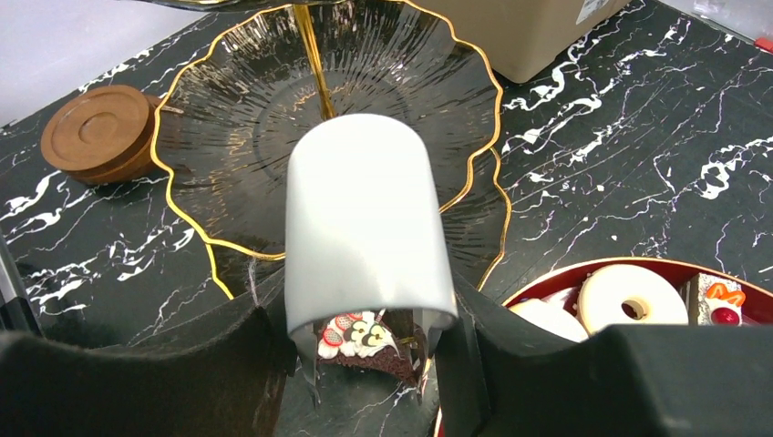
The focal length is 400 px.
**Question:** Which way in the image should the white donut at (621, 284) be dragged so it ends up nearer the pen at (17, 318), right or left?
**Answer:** Left

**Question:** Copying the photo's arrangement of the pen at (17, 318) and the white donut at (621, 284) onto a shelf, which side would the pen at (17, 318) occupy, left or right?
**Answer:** Left

